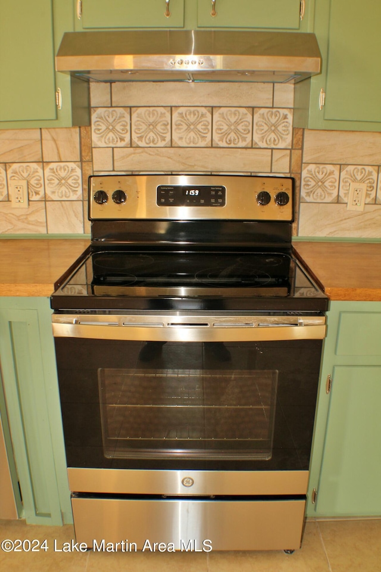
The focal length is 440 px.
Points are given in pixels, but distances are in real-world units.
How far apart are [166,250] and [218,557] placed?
107 centimetres

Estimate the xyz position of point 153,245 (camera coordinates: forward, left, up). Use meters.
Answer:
(1.67, 0.14, 0.15)

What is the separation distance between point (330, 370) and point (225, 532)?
2.06 ft

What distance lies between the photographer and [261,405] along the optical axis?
1.31 meters

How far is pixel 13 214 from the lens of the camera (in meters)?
1.85

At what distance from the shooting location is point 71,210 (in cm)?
183

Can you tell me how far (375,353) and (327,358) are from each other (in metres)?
0.14

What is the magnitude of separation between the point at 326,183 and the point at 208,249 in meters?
0.57

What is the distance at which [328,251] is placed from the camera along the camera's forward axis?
168cm

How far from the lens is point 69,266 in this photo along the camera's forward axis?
144 cm

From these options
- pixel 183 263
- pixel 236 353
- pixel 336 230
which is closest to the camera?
pixel 236 353

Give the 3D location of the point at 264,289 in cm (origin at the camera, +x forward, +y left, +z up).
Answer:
(129, -21, -1)

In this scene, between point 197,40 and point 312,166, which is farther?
point 312,166

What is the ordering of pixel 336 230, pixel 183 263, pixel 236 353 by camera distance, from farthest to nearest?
pixel 336 230 → pixel 183 263 → pixel 236 353

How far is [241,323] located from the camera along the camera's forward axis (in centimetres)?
122

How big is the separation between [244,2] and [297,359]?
43.5 inches

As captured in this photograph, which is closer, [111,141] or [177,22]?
[177,22]

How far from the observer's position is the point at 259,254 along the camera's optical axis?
5.49ft

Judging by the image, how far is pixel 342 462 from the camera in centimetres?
148

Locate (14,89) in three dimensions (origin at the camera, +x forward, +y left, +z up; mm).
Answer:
(1463, 579, 648)

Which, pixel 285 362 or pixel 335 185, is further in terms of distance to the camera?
pixel 335 185

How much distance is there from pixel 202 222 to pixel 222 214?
8cm

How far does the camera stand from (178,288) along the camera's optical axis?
4.18 feet
